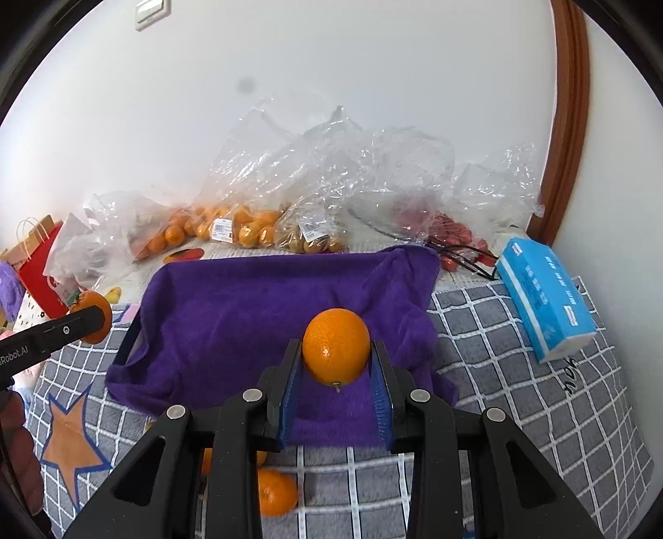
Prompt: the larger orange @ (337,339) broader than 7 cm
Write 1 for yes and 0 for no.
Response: 0

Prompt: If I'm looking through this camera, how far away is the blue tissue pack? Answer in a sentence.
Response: The distance from the camera to the blue tissue pack is 20.0 cm.

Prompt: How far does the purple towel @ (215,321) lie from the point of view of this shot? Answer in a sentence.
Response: From where the picture was taken, the purple towel @ (215,321) is about 28.2 cm away.

